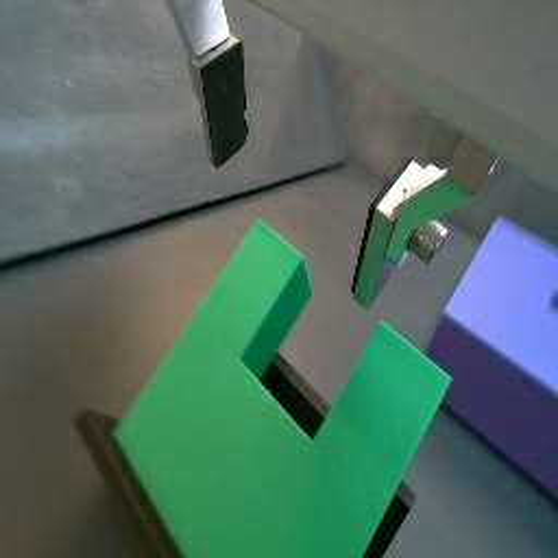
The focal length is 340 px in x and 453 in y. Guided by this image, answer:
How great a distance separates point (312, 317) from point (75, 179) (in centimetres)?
21.4

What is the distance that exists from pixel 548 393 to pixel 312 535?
6.99 inches

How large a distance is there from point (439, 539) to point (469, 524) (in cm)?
2.5

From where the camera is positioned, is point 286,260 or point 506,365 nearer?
point 286,260

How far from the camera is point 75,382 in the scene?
0.649 ft

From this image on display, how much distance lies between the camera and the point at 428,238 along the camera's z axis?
118 mm

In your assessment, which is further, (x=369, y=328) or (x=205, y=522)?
(x=369, y=328)

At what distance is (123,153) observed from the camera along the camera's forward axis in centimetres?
31.0

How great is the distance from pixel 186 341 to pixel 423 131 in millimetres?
470

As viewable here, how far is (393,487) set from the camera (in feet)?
0.375

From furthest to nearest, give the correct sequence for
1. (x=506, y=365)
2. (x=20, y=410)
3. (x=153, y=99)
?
(x=153, y=99) → (x=506, y=365) → (x=20, y=410)

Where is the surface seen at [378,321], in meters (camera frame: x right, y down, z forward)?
(0.095, 0.029, 0.306)

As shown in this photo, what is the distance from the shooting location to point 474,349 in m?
0.226

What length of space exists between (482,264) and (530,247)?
0.353 feet

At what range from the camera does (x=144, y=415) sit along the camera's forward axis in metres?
0.148

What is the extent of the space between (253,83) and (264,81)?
0.93 inches

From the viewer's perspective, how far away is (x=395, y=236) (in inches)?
4.49

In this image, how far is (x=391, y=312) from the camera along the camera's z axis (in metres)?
0.319

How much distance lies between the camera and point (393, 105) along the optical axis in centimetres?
51.8

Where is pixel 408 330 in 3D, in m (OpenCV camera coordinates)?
(0.123, 0.035, 0.307)

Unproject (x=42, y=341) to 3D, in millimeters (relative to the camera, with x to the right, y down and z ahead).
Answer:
(-144, 29, 211)

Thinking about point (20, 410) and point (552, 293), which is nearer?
point (20, 410)

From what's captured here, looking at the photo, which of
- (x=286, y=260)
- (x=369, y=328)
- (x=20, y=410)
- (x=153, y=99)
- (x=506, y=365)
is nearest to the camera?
(x=286, y=260)
